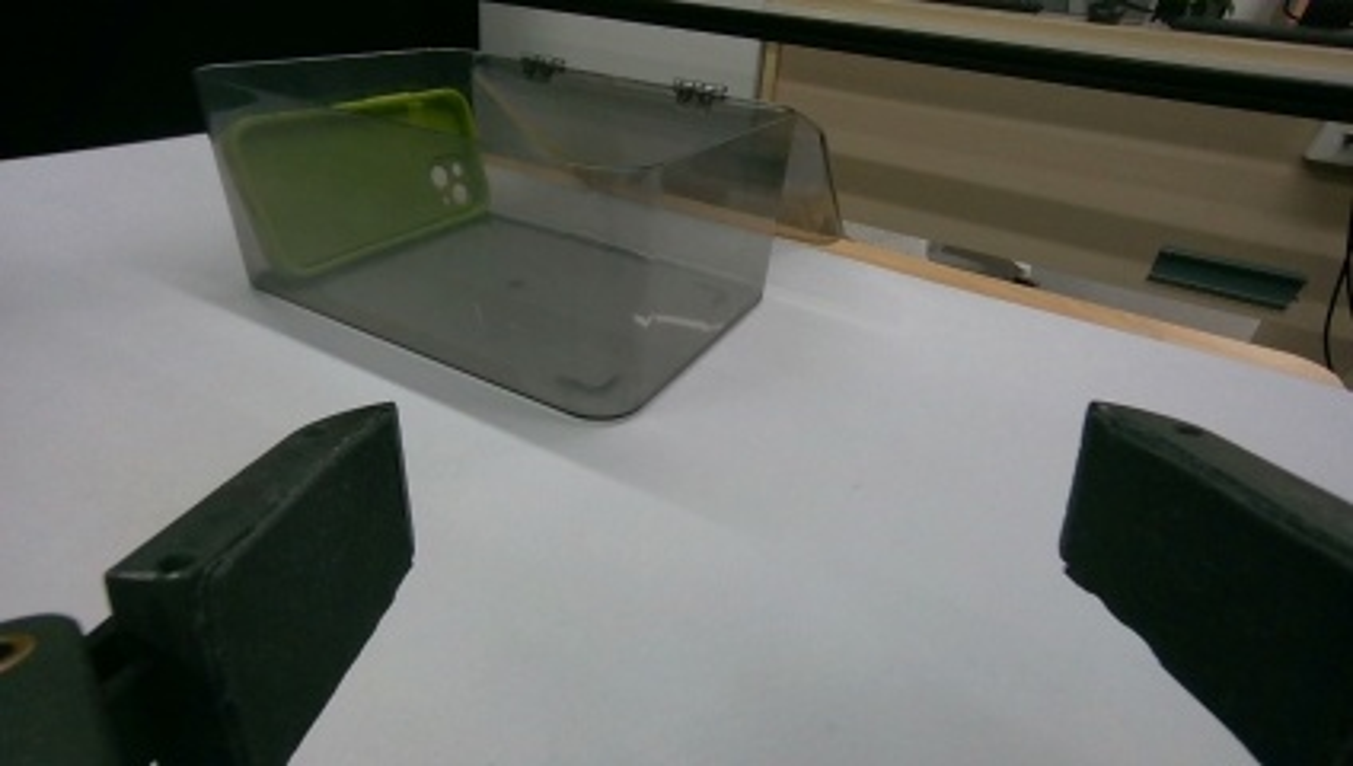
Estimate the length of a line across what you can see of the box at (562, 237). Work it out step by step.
Actual size ≈ 25.5 cm
Edge pixels: (223, 182), (765, 271)
Size in pixels = sqrt((765 - 223)^2 + (271 - 182)^2) = 549 px
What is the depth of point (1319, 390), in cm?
34.5
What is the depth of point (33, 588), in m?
0.18
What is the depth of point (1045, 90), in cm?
120.6
